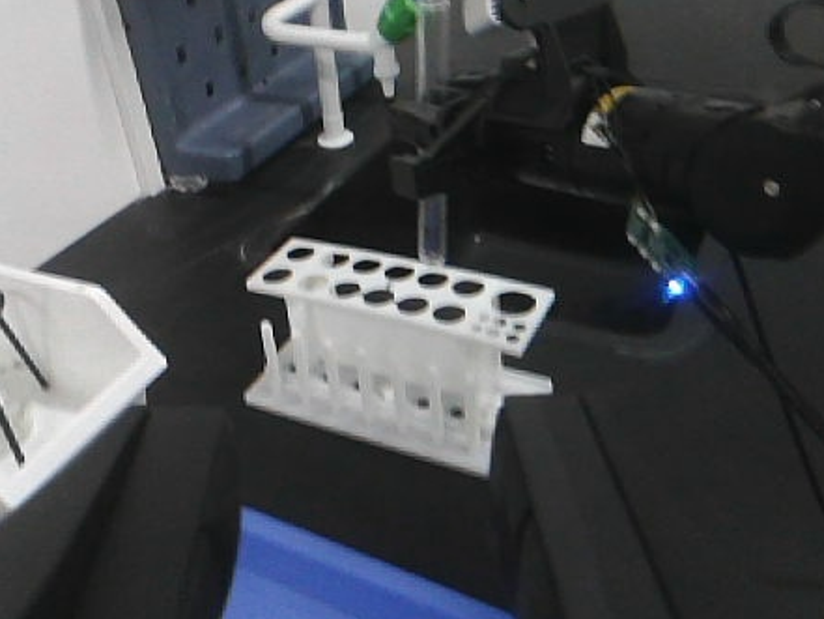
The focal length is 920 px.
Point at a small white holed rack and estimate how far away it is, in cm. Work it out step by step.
Position in the image: (398, 341)
Opposite edges: (375, 442), (415, 261)
Apparent size = sqrt((415 - 375)^2 + (442 - 261)^2) = 185 px
Physical size ≈ 13.4 cm
Distance from the camera = focal length * physical size / apparent size = 920 * 13.4 / 185 = 66.6 cm
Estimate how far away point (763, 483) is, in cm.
60.4
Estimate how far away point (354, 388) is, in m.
0.678
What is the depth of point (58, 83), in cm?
92.7
